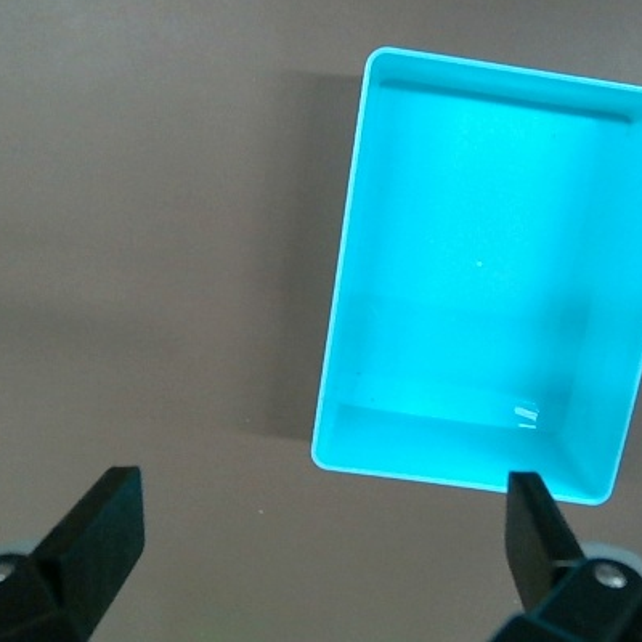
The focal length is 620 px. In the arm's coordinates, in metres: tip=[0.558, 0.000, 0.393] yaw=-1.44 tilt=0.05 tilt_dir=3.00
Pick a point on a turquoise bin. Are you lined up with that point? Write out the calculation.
Turquoise bin: at (516, 196)
Going straight down, the gripper lands at: (361, 251)
Error right in the picture ~ 0.137 m
Error up in the picture ~ 0.049 m
Picture right, in the arm's axes = (cos(yaw), sin(yaw)) = (cos(-1.44), sin(-1.44)) = (0.130, -0.991)
Picture up, in the arm's axes = (-sin(yaw), cos(yaw)) = (0.991, 0.130)
Move = error right * picture right + error up * picture up = 0.137 * (0.130, -0.991) + 0.049 * (0.991, 0.130) = (0.066, -0.129) m
Target = tip + move = (0.558, 0.000) + (0.066, -0.129) = (0.624, -0.129) m
Length of the move = sqrt(0.066**2 + (-0.129)**2) = 0.145 m
Lined up (within 0.02 m)? 0.145 >= 0.02, so no
